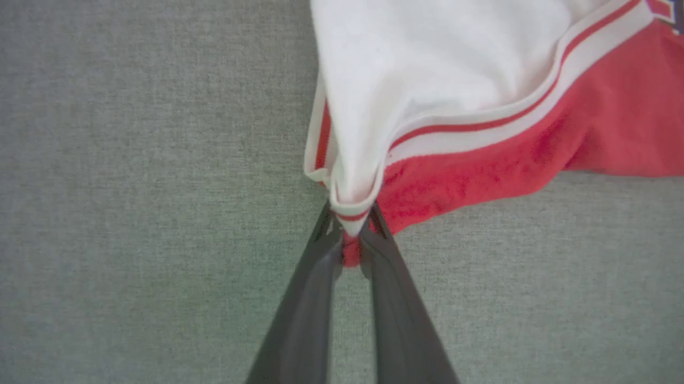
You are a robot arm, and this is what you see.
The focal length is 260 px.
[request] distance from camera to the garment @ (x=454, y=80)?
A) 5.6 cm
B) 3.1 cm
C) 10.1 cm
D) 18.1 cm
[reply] C
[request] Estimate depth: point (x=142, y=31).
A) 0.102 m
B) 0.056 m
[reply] A
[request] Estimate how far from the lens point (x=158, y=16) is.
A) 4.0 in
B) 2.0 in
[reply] A
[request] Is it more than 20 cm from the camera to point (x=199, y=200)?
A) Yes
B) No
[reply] B
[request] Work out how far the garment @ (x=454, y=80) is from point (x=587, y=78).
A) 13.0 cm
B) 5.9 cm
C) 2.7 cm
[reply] B
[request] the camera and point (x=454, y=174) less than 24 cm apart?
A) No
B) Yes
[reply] B
